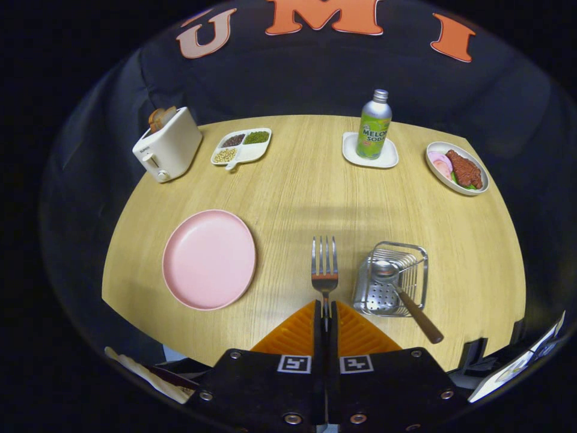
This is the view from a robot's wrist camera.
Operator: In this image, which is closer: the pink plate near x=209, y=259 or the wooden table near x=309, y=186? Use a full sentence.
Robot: Between the wooden table near x=309, y=186 and the pink plate near x=209, y=259, the nearer to the camera turns out to be the pink plate.
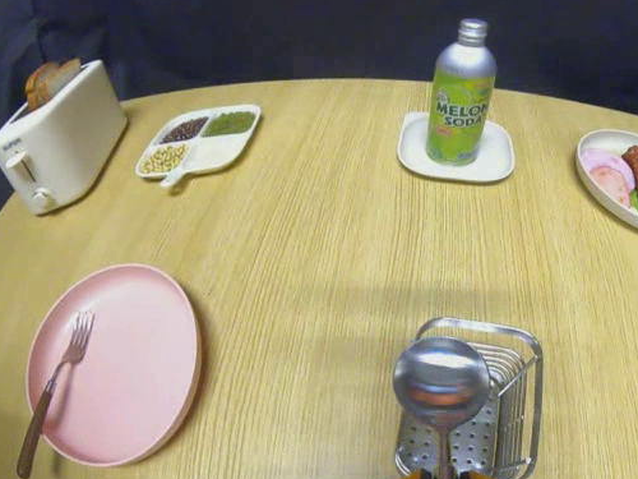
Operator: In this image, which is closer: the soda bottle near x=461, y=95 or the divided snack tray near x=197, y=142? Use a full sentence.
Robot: Between the divided snack tray near x=197, y=142 and the soda bottle near x=461, y=95, the nearer to the camera turns out to be the soda bottle.
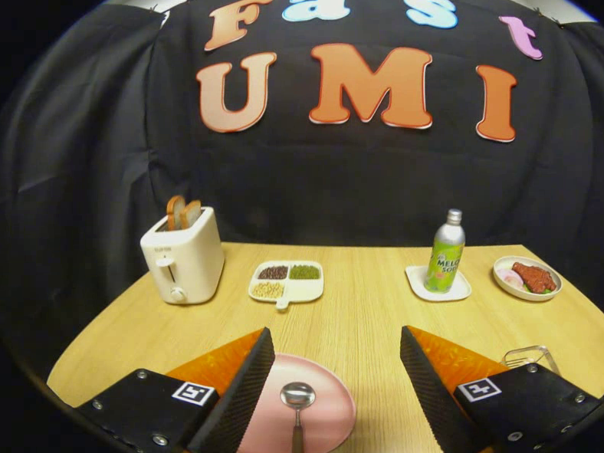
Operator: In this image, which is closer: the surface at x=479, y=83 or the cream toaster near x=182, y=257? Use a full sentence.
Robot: Between the cream toaster near x=182, y=257 and the surface at x=479, y=83, the nearer to the camera turns out to be the cream toaster near x=182, y=257.
